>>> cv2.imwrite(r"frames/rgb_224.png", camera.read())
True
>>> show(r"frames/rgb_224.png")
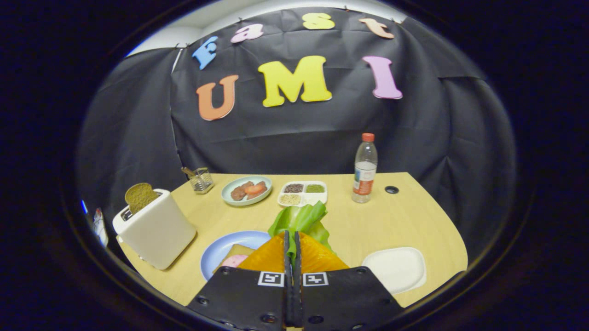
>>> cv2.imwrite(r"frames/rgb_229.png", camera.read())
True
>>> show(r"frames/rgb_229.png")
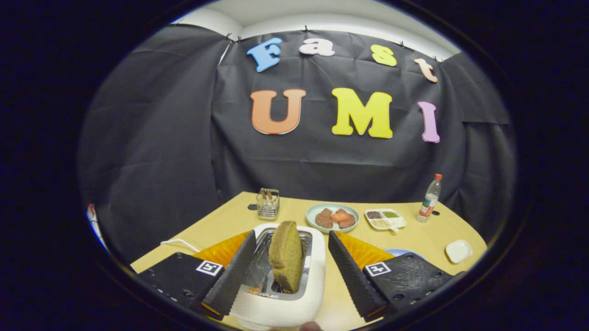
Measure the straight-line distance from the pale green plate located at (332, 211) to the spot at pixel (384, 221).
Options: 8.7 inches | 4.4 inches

8.7 inches

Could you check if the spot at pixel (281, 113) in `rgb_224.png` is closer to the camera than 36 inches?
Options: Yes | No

Yes

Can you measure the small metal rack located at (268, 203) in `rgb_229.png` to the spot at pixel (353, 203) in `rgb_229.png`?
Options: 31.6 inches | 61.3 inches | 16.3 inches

16.3 inches

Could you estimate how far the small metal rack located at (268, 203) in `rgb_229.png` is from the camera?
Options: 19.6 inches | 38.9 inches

19.6 inches

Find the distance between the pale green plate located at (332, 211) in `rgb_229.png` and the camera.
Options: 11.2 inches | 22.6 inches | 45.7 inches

22.6 inches

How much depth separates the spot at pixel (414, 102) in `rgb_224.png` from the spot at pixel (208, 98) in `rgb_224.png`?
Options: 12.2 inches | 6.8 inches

6.8 inches

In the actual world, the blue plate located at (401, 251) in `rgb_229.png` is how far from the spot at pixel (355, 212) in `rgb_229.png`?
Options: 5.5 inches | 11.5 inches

11.5 inches

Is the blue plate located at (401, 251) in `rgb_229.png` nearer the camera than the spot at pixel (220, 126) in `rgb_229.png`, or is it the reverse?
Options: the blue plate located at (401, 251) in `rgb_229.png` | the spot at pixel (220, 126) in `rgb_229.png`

the blue plate located at (401, 251) in `rgb_229.png`

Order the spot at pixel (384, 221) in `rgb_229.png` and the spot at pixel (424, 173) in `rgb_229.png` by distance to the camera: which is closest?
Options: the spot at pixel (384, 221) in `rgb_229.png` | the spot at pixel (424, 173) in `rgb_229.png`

the spot at pixel (384, 221) in `rgb_229.png`

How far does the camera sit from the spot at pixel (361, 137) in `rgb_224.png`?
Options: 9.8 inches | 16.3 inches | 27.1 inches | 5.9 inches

27.1 inches

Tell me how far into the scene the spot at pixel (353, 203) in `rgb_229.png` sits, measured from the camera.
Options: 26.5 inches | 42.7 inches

26.5 inches

